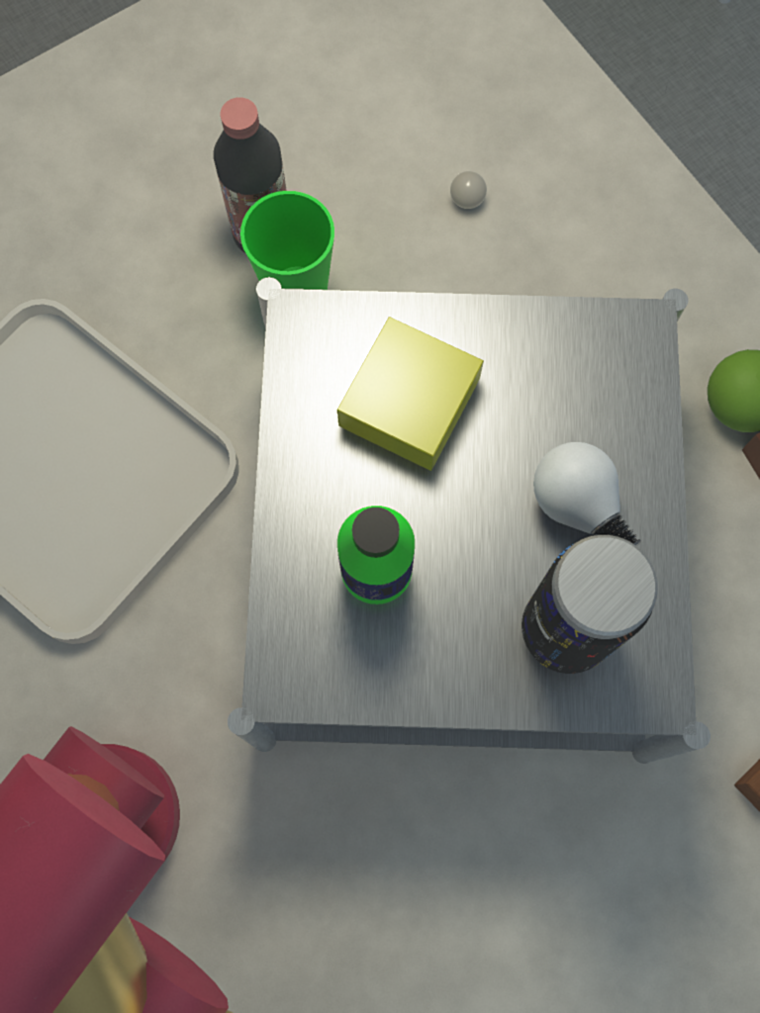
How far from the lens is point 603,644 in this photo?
667mm

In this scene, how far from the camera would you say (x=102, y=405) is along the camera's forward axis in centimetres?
102.3

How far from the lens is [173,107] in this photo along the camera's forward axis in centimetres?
111.4

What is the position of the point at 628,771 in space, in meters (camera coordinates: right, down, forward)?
(0.207, 0.220, 0.934)

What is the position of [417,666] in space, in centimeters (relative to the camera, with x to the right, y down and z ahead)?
(2.6, 11.3, 79.3)

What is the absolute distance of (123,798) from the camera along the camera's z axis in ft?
2.586

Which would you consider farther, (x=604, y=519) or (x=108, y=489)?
(x=108, y=489)

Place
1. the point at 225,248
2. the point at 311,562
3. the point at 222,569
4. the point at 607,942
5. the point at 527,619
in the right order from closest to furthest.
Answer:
1. the point at 527,619
2. the point at 311,562
3. the point at 607,942
4. the point at 222,569
5. the point at 225,248

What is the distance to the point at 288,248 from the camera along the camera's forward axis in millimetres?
1033

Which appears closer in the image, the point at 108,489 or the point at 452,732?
the point at 452,732

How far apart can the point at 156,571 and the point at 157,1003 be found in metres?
0.441

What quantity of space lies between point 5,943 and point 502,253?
30.22 inches

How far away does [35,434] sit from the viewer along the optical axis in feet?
3.330

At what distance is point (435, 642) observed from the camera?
0.798 meters

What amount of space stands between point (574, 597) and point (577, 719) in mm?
161

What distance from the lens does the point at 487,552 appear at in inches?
32.13

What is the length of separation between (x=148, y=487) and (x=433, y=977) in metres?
0.476
